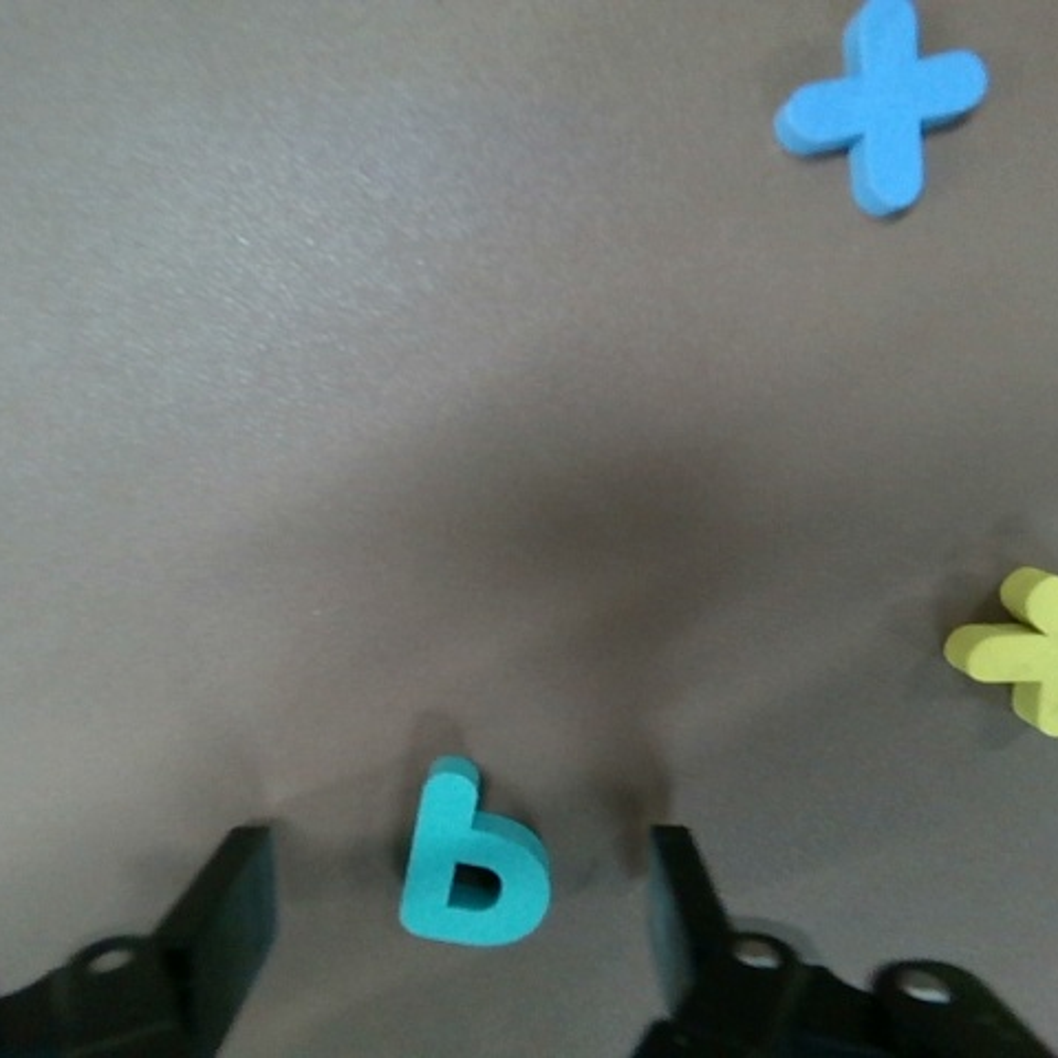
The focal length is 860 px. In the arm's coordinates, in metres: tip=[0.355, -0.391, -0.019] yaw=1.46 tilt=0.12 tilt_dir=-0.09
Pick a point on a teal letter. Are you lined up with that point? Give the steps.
Teal letter: pixel (479, 869)
Where the gripper would land: (460, 861)
Offset right in the picture: about 0.004 m
Offset up in the picture: about 0.003 m
Picture right, in the arm's axes = (cos(yaw), sin(yaw)) = (cos(1.46), sin(1.46)) = (0.111, 0.994)
Picture up, in the arm's axes = (-sin(yaw), cos(yaw)) = (-0.994, 0.111)
Move = offset right * picture right + offset up * picture up = 0.004 * (0.111, 0.994) + 0.003 * (-0.994, 0.111) = (-0.003, 0.004) m
Target = tip + move = (0.355, -0.391) + (-0.003, 0.004) = (0.352, -0.387) m
Length of the move = sqrt((-0.003)^2 + 0.004^2) = 0.005 m
Lined up (within 0.02 m)? 0.005 < 0.02, so yes
